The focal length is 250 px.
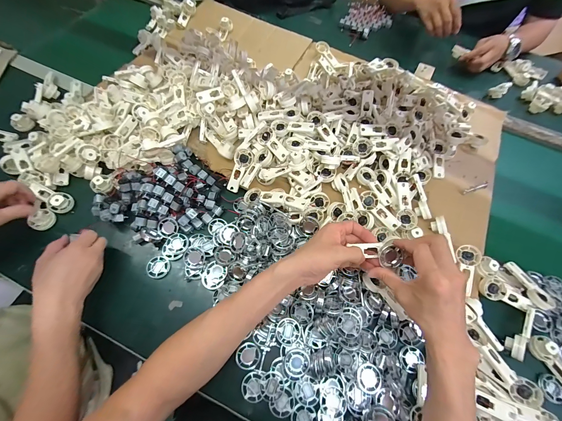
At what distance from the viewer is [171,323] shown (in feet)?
1.46

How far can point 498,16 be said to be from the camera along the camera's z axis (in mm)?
887

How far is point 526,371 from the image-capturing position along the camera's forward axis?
43.3 cm

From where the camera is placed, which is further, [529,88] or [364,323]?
[529,88]

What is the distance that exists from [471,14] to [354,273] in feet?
3.50

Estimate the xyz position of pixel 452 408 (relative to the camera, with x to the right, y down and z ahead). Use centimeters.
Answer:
(20.8, 24.0, 30.9)

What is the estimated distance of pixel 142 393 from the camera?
0.30m

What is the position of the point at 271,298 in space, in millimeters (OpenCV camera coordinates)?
(-14, 130, 377)

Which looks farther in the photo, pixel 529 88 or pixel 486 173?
pixel 529 88

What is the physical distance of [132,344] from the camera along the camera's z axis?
1.417ft

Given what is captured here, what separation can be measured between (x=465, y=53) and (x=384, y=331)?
32.04 inches

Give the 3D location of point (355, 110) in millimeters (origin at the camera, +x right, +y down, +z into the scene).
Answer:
(169, -226, 576)

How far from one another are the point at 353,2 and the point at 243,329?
1117mm

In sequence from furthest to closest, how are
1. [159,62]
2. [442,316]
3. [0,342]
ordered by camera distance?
[159,62] > [0,342] > [442,316]

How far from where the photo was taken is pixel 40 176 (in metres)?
0.53

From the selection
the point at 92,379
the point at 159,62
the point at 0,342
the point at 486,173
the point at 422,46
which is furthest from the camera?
the point at 422,46

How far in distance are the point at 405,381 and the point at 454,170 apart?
46.2cm

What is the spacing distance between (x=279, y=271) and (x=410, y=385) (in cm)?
30.2

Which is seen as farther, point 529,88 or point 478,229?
point 529,88

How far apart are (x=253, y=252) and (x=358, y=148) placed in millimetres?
312

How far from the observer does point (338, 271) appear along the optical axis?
17.97 inches

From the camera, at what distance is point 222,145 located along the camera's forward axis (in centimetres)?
55.3

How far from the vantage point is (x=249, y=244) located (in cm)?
47.6
